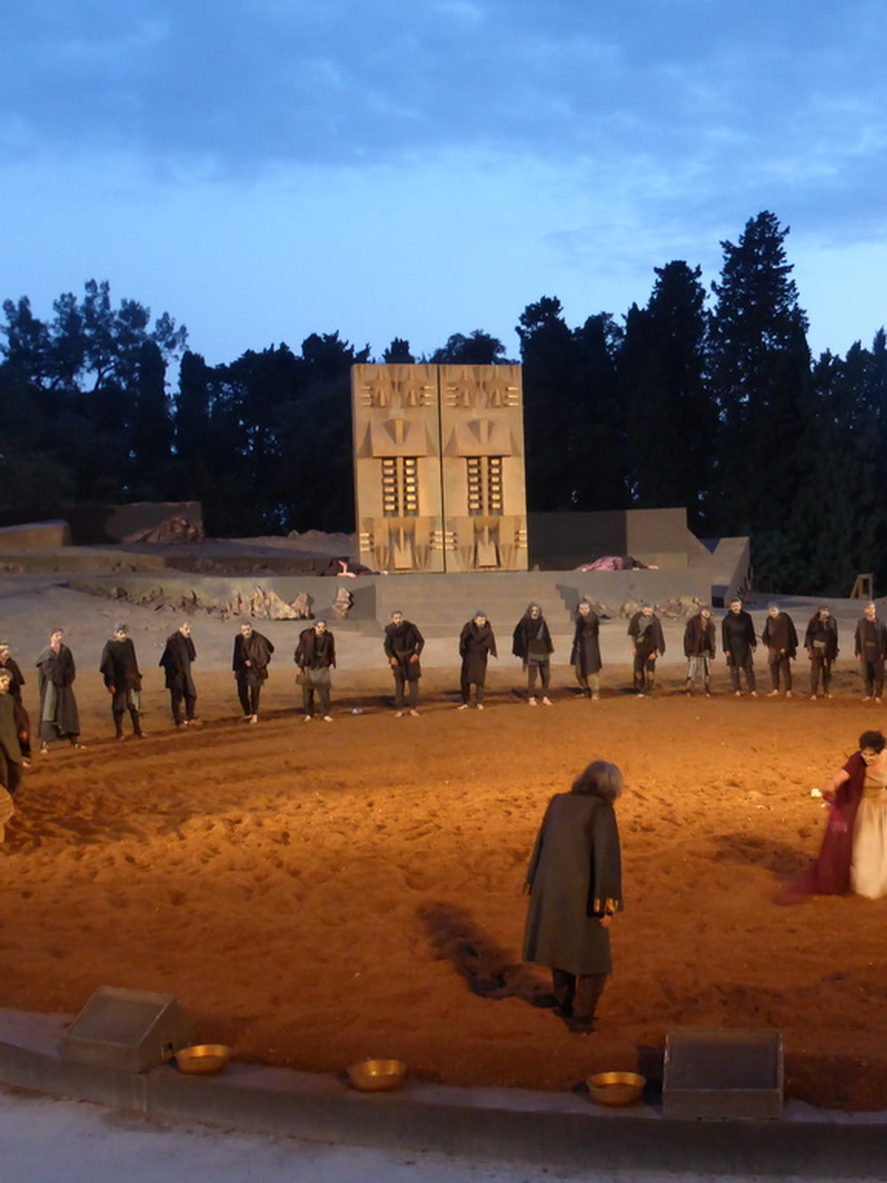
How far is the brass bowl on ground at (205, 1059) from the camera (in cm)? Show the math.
Edges: (172, 1060), (230, 1057)
Physical size ≈ 26.5 cm
Size in pixels = sqrt((230 - 172)^2 + (1060 - 1057)^2) = 58 px
Focal length ≈ 1460 px
Distance from the camera = focal length * physical size / size in pixels = 1460 * 26.5 / 58 = 667.1 cm
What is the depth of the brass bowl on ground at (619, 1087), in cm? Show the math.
Edges: (587, 1089), (645, 1089)
Physical size ≈ 24.7 cm
Size in pixels = 645 - 587 = 58 px
Distance from the camera = focal length * physical size / size in pixels = 1460 * 24.7 / 58 = 621.8 cm
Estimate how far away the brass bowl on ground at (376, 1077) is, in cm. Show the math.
Edges: (346, 1075), (406, 1075)
Physical size ≈ 26.3 cm
Size in pixels = 406 - 346 = 60 px
Distance from the camera = focal length * physical size / size in pixels = 1460 * 26.3 / 60 = 640.0 cm
